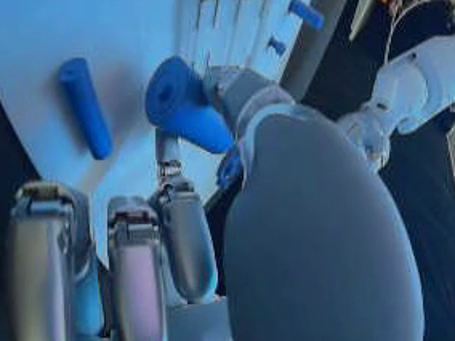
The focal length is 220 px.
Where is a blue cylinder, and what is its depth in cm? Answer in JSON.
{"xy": [85, 106], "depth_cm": 8.9}
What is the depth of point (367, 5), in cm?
109.2
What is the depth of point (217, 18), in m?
0.137
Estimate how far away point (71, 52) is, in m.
0.082
